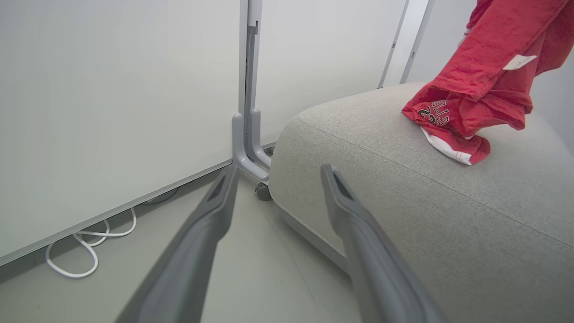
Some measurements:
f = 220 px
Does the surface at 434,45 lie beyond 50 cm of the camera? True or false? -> true
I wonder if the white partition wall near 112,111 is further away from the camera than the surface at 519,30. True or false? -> true
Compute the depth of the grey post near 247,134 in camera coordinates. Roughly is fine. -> ~79 cm
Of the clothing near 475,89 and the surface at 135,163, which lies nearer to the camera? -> the clothing near 475,89
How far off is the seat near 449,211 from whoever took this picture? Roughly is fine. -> ~30 cm
